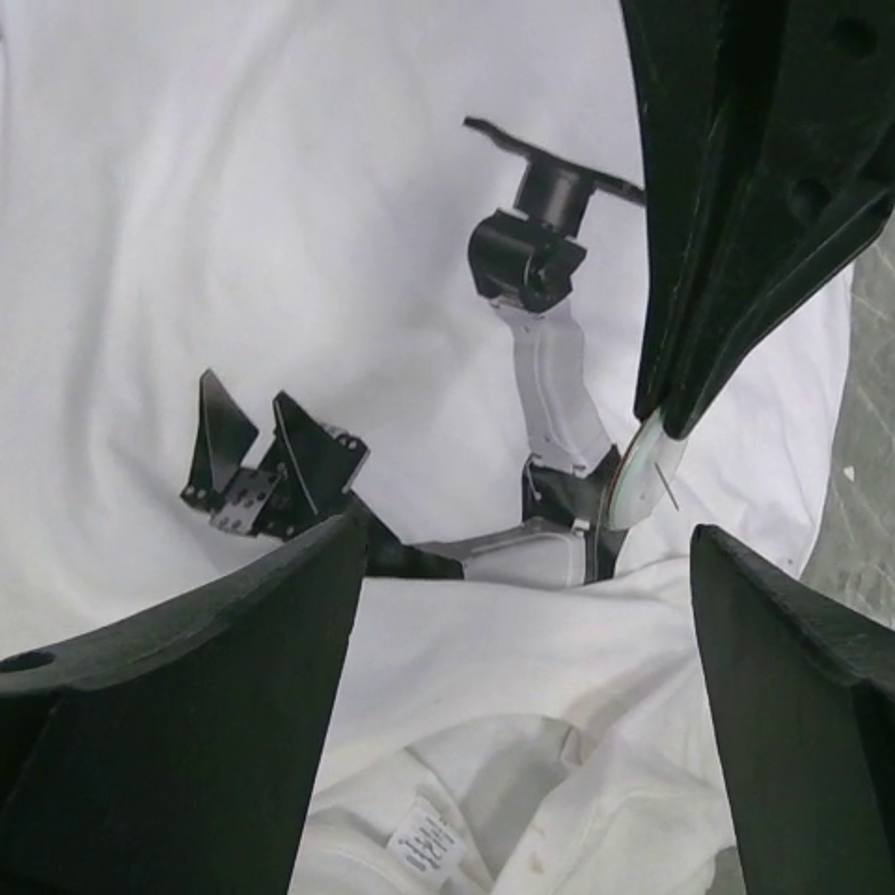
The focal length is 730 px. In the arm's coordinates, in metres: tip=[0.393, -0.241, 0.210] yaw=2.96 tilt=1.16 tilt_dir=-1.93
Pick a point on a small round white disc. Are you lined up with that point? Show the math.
Small round white disc: pixel (653, 457)
Where the gripper would land, going straight down: (384, 582)
Offset right in the picture ~ 0.045 m
Offset up in the picture ~ 0.027 m
Picture right, in the arm's axes = (cos(yaw), sin(yaw)) = (cos(2.96), sin(2.96)) = (-0.984, 0.181)
Picture up, in the arm's axes = (-sin(yaw), cos(yaw)) = (-0.181, -0.984)
Move = offset right * picture right + offset up * picture up = 0.045 * (-0.984, 0.181) + 0.027 * (-0.181, -0.984) = (-0.049, -0.018) m
New position = tip + move = (0.393, -0.241) + (-0.049, -0.018) = (0.344, -0.259) m
Length of the move = sqrt((-0.049)**2 + (-0.018)**2) = 0.052 m
Lined up (within 0.02 m)? 0.052 >= 0.02, so no
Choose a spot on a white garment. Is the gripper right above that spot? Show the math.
White garment: pixel (243, 191)
Where the gripper would land, going straight down: (384, 582)
Offset right in the picture ~ -0.073 m
Offset up in the picture ~ 0.173 m
Picture right, in the arm's axes = (cos(yaw), sin(yaw)) = (cos(2.96), sin(2.96)) = (-0.984, 0.181)
Picture up, in the arm's axes = (-sin(yaw), cos(yaw)) = (-0.181, -0.984)
Move = offset right * picture right + offset up * picture up = -0.073 * (-0.984, 0.181) + 0.173 * (-0.181, -0.984) = (0.041, -0.183) m
New position = tip + move = (0.393, -0.241) + (0.041, -0.183) = (0.434, -0.424) m
Length of the move = sqrt(0.041**2 + (-0.183)**2) = 0.188 m
Lined up (within 0.02 m)? 0.188 >= 0.02, so no
